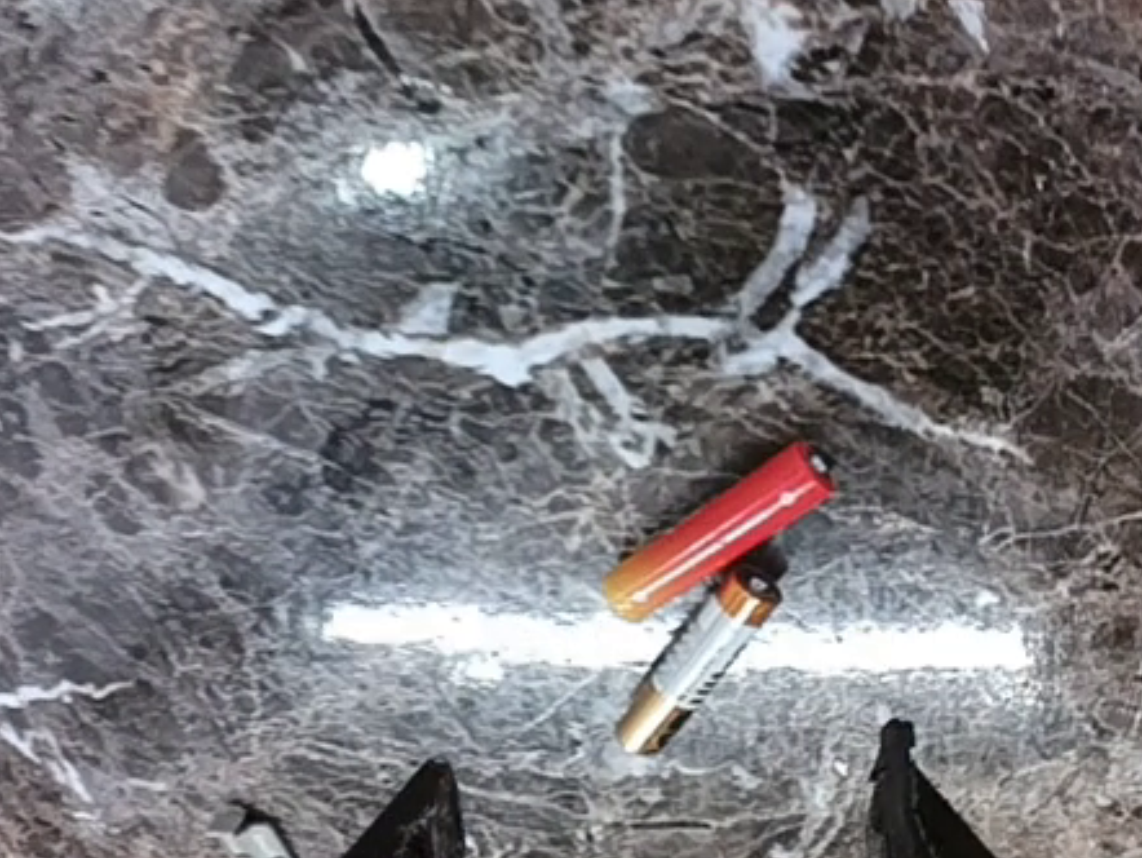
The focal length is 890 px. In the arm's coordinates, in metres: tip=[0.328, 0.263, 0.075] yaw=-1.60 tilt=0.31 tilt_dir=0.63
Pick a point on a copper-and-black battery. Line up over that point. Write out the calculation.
Copper-and-black battery: at (740, 606)
Where the gripper would land: (725, 607)
Error right in the picture ≈ 0.003 m
Error up in the picture ≈ 0.001 m
Picture right, in the arm's axes = (cos(yaw), sin(yaw)) = (cos(-1.60), sin(-1.60)) = (-0.029, -1.000)
Picture up, in the arm's axes = (-sin(yaw), cos(yaw)) = (1.000, -0.029)
Move = error right · picture right + error up · picture up = 0.003 · (-0.029, -1.000) + 0.001 · (1.000, -0.029) = (0.001, -0.003) m
Goal = tip + move = (0.328, 0.263) + (0.001, -0.003) = (0.329, 0.260) m
Distance to move = √(0.001² + (-0.003)²) = 0.003 m
Lined up already (within 0.02 m)? 0.003 < 0.02, so yes
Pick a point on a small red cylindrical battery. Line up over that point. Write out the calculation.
Small red cylindrical battery: at (791, 484)
Where the gripper would land: (725, 607)
Error right in the picture ≈ 0.010 m
Error up in the picture ≈ 0.023 m
Picture right, in the arm's axes = (cos(yaw), sin(yaw)) = (cos(-1.60), sin(-1.60)) = (-0.029, -1.000)
Picture up, in the arm's axes = (-sin(yaw), cos(yaw)) = (1.000, -0.029)
Move = error right · picture right + error up · picture up = 0.010 · (-0.029, -1.000) + 0.023 · (1.000, -0.029) = (0.023, -0.011) m
Goal = tip + move = (0.328, 0.263) + (0.023, -0.011) = (0.351, 0.252) m
Distance to move = √(0.023² + (-0.011)²) = 0.025 m
Lined up already (within 0.02 m)? 0.025 ≥ 0.02, so no
